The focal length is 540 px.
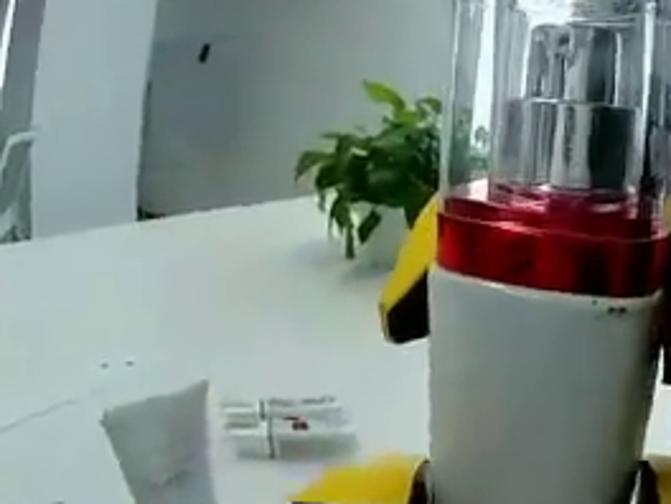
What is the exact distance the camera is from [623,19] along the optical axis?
63mm

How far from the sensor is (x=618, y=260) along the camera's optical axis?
2.73 inches

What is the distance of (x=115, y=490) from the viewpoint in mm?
415

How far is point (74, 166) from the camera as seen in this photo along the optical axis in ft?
9.055

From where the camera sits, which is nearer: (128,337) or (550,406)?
(550,406)

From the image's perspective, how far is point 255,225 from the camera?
1313 mm

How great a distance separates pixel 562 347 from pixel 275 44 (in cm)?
327.1

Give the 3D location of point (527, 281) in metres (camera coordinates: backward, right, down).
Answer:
(-0.073, 0.027, 0.004)

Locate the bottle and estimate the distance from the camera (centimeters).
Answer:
(540, 395), 7.5 centimeters

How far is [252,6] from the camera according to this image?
315.4 cm

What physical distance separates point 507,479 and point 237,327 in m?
0.704

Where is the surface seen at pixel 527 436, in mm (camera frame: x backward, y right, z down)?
(-77, 28, 30)

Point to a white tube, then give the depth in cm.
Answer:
(171, 477), 24.4 cm

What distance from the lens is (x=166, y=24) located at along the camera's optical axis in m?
3.650

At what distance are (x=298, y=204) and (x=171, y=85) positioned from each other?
100.51 inches

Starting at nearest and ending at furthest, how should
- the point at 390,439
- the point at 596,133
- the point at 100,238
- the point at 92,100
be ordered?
1. the point at 596,133
2. the point at 390,439
3. the point at 100,238
4. the point at 92,100

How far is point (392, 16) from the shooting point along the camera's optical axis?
2625 millimetres

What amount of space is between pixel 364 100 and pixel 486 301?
2823mm

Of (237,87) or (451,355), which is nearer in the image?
(451,355)
